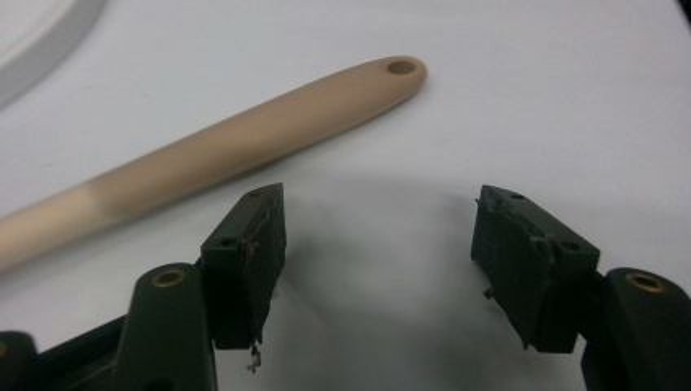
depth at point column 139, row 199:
108 millimeters
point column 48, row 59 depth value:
151 millimeters
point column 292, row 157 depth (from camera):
130 millimeters
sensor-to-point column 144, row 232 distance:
115 millimeters
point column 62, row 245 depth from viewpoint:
114 millimeters
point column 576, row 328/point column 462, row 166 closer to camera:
Point column 576, row 328
